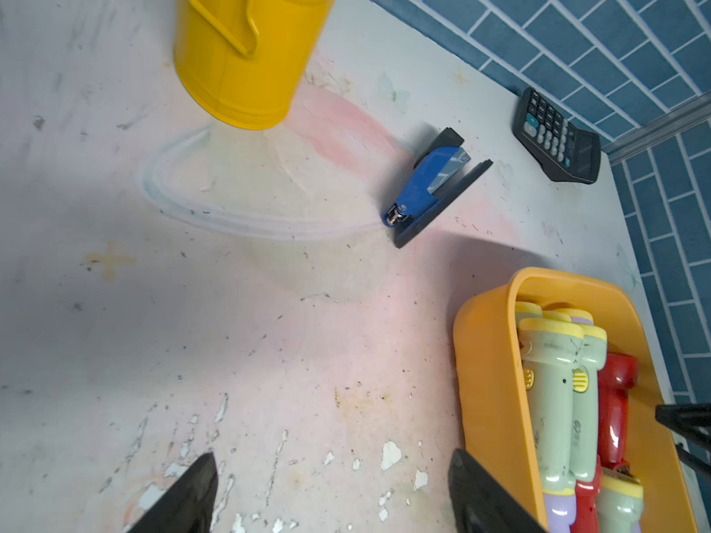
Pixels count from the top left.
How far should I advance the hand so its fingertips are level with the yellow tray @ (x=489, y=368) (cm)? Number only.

12.1

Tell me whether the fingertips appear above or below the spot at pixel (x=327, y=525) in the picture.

above

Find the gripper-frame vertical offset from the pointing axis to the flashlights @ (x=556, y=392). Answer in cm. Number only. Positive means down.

10.6

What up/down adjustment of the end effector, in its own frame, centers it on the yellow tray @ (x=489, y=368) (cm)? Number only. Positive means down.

7.6

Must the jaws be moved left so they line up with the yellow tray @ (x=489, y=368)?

no

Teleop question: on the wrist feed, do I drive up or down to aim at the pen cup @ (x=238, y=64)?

up

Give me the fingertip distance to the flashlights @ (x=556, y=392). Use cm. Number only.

25.4

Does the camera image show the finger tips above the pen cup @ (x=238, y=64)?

no

